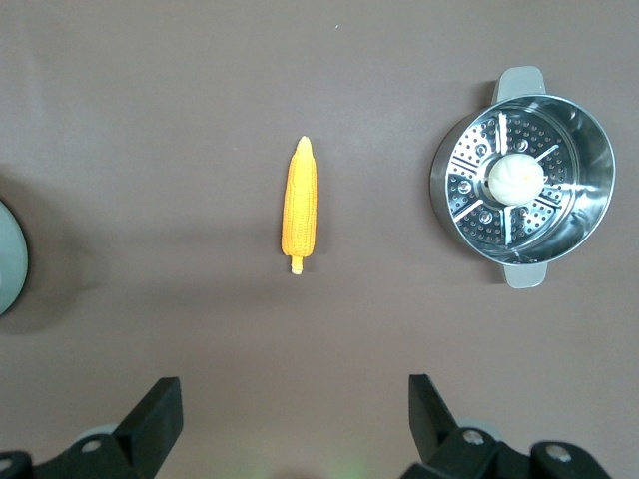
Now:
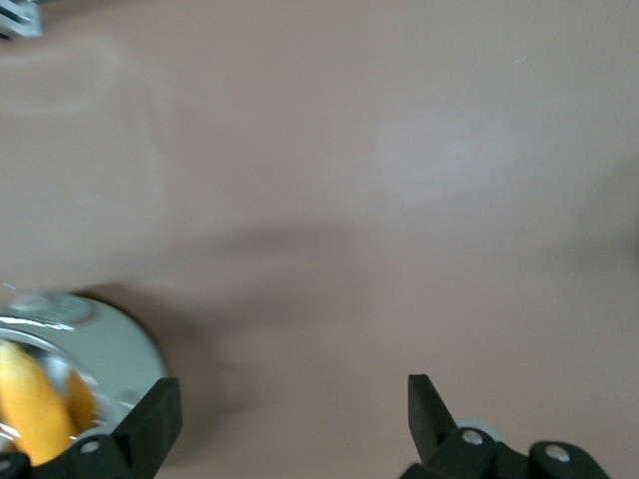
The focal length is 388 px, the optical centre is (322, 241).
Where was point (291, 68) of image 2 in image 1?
[154, 3]
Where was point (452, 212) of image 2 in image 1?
[277, 142]
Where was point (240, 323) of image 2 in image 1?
[99, 216]
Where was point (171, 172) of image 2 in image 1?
[45, 78]
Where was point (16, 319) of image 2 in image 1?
out of view
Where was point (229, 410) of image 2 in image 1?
[86, 289]
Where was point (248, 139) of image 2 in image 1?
[114, 59]
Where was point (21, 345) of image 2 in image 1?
out of view
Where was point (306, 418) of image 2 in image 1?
[149, 301]
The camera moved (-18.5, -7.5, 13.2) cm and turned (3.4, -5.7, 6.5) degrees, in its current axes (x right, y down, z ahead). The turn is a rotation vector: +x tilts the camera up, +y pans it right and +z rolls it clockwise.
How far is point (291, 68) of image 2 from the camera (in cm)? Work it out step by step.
In image 1: (154, 3)
Lens distortion: small
Corrected for the turn = (154, 3) rotated by (-3.4, 5.7, -6.5) degrees = (180, 59)
Shift in x = 180 − 291 = -111 px
Pixels from centre = 180 − 322 = -142 px
Depth = (focal length × move right − pixels from centre × move ahead) / shift = (388 × (-18.5) − (-142) × 13.2) / (-111) = (-7178 − (-1874.4)) / (-111) = -5303.6 / (-111) = 47.8 cm
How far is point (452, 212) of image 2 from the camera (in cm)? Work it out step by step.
In image 1: (277, 142)
Lens distortion: small
Corrected for the turn = (277, 142) rotated by (-3.4, 5.7, -6.5) degrees = (307, 170)
Shift in x = 307 − 452 = -145 px
Pixels from centre = 307 − 322 = -15 px
Depth = (focal length × move right − pixels from centre × move ahead) / shift = (388 × (-18.5) − (-15) × 13.2) / (-145) = (-7178 − (-198)) / (-145) = -6980 / (-145) = 48.1 cm
